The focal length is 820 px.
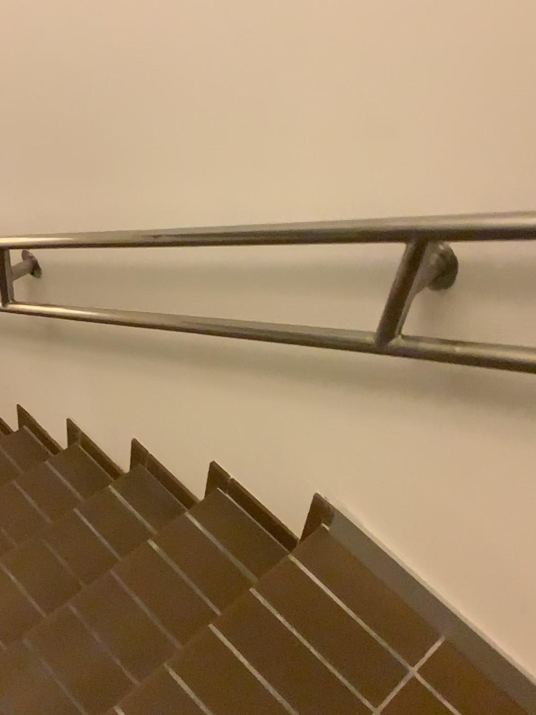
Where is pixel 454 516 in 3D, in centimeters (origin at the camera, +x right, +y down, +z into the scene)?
(31, 26, 137)

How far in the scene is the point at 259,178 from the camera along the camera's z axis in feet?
4.39

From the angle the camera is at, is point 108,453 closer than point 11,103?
No

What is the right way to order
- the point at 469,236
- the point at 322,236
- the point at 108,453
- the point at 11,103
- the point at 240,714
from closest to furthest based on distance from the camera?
1. the point at 469,236
2. the point at 322,236
3. the point at 240,714
4. the point at 11,103
5. the point at 108,453

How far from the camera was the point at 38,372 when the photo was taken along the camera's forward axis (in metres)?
2.39

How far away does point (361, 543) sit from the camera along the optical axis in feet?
5.19

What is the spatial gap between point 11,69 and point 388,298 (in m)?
1.04

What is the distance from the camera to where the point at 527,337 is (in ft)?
3.59

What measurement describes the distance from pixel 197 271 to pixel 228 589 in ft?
2.12

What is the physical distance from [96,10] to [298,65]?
478 mm

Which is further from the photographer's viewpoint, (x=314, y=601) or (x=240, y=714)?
(x=314, y=601)

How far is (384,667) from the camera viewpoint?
146 cm

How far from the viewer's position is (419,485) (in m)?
1.40

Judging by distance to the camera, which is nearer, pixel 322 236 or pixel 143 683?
pixel 322 236

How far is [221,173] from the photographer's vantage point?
1.40 meters

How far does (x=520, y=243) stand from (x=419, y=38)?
28 cm

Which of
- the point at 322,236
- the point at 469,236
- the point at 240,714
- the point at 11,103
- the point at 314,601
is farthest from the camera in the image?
the point at 11,103

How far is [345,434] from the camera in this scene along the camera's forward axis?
1.48 metres

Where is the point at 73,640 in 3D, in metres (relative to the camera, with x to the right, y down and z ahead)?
(-0.39, 0.56, 1.64)

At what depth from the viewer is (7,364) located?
8.37 ft

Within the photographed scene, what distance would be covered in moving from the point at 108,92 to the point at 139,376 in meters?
0.70

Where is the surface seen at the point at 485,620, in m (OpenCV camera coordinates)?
(0.37, 0.45, 1.43)

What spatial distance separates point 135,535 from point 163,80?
1.03 m
